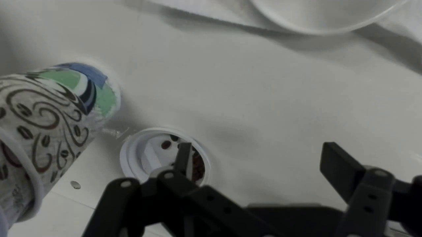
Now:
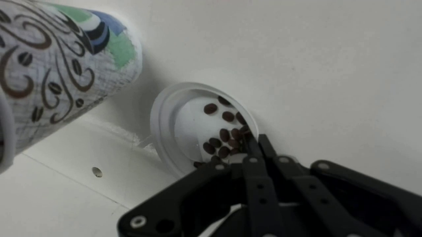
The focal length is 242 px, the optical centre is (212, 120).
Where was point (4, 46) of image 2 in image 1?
[32, 137]
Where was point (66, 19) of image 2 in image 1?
[65, 91]
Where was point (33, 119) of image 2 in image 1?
[51, 181]
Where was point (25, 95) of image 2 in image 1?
[47, 168]
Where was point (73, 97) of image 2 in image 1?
[75, 153]
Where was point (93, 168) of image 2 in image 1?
[71, 182]
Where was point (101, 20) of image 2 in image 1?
[88, 78]
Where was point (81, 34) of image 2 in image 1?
[77, 101]
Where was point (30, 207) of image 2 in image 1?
hidden
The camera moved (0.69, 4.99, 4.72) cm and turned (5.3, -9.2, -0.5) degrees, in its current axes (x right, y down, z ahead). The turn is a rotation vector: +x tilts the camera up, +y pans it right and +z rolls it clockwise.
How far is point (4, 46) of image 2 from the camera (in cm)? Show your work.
Same point in image 1: (32, 137)
Lens distortion: small
With the camera's turn undone = (32, 137) rotated by (-5.3, 9.2, 0.5) degrees = (85, 156)
Parallax in y = 156 − 46 = 110 px
Pixels from centre = 156 − 120 = 36 px
Depth = (focal length × move down − pixels from centre × move ahead) ÷ parallax = (242 × 4.99 − 36 × 4.72) ÷ 110 = (1207.58 − 169.92) ÷ 110 = 1037.66 ÷ 110 = 9.4 cm
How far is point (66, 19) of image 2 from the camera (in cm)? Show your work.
Same point in image 1: (65, 91)
Lens distortion: small
With the camera's turn undone = (65, 91) rotated by (-5.3, 9.2, 0.5) degrees = (115, 114)
Parallax in y = 114 − 19 = 95 px
Pixels from centre = 114 − 120 = -6 px
Depth = (focal length × move down − pixels from centre × move ahead) ÷ parallax = (242 × 4.99 − (-6) × 4.72) ÷ 95 = (1207.58 − (-28.32)) ÷ 95 = 1235.9 ÷ 95 = 13.0 cm
